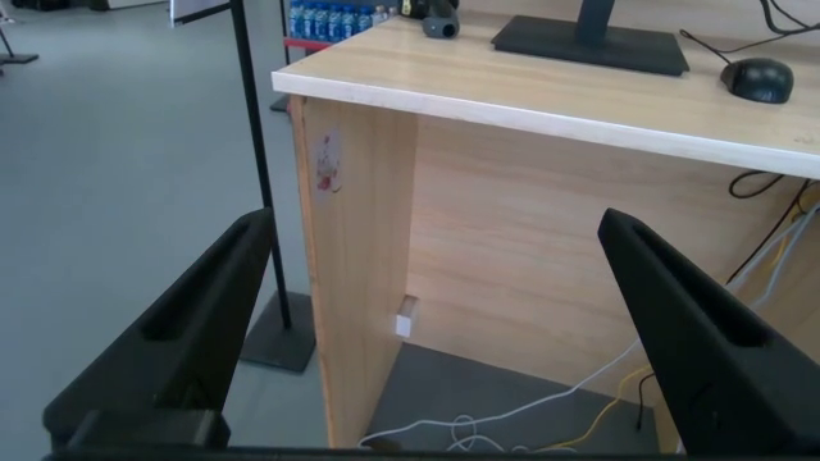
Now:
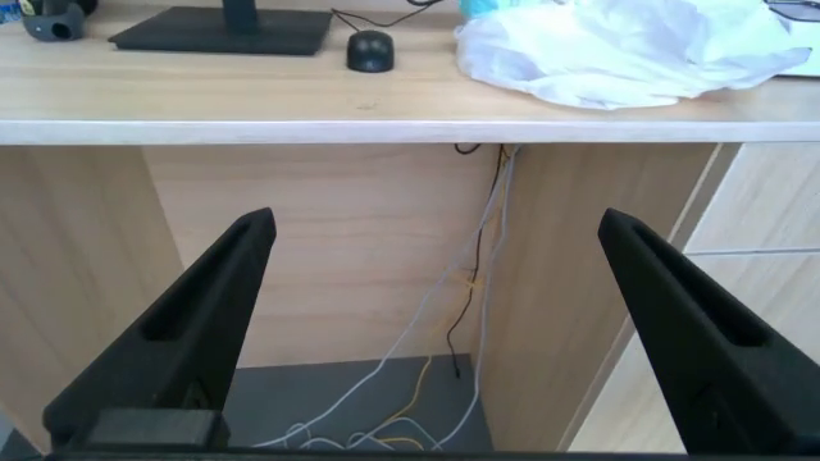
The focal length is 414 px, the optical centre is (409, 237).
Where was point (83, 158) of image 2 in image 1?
[393, 135]
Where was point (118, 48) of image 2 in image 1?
[496, 49]
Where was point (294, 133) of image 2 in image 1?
[746, 161]
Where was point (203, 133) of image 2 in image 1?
[648, 145]
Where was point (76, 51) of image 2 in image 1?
[457, 48]
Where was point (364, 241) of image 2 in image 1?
[589, 262]
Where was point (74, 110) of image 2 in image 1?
[522, 103]
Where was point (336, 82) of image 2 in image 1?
[749, 112]
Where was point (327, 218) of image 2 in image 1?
[561, 231]
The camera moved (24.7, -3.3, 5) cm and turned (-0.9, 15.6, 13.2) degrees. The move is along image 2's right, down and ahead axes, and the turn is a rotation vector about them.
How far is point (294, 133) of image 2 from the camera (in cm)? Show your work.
Same point in image 1: (746, 161)
Lens distortion: small
With the camera's turn undone = (746, 161) rotated by (0.9, -15.6, -13.2) degrees = (569, 114)
Disparity in x = 569 - 294 = 275 px
Pixels from centre = 569 - 409 = 160 px
Depth = (focal length * move right - pixels from centre * move ahead) / disparity = (414 * 24.7 - 160 * 5) / 275 = (10225.8 - 800) / 275 = 9425.8 / 275 = 34.3 cm
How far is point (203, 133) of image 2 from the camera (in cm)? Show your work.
Same point in image 1: (648, 145)
Lens distortion: small
With the camera's turn undone = (648, 145) rotated by (0.9, -15.6, -13.2) degrees = (492, 113)
Disparity in x = 492 - 203 = 289 px
Pixels from centre = 492 - 409 = 83 px
Depth = (focal length * move right - pixels from centre * move ahead) / disparity = (414 * 24.7 - 83 * 5) / 289 = (10225.8 - 415) / 289 = 9810.8 / 289 = 33.9 cm
